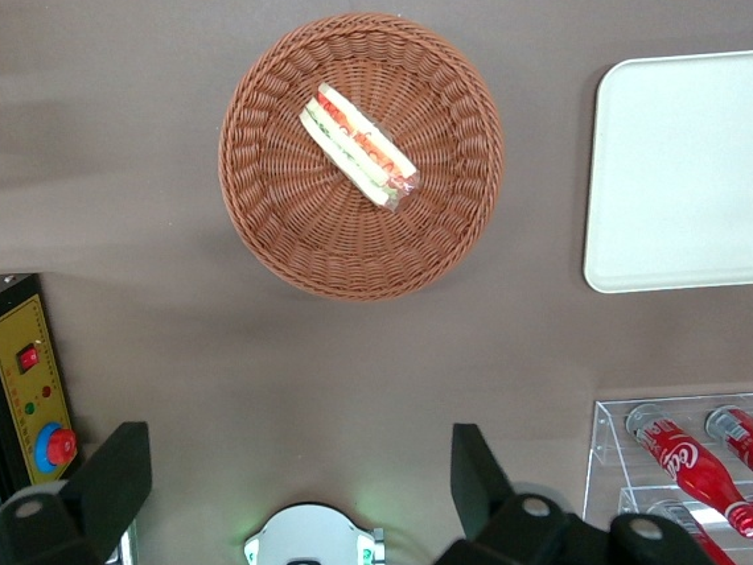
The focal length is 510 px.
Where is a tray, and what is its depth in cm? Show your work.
Location: (675, 194)
Endpoints: (673, 57), (673, 288)
Apparent size = 288 − 57 = 231 px
True size ≈ 26.7 cm
Depth = focal length × true size ÷ apparent size = 510 × 26.7 ÷ 231 = 58.9 cm
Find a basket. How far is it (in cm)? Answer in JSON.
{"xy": [300, 214], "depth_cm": 58.5}
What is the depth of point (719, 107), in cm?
56.1
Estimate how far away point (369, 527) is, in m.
0.738
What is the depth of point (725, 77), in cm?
55.1
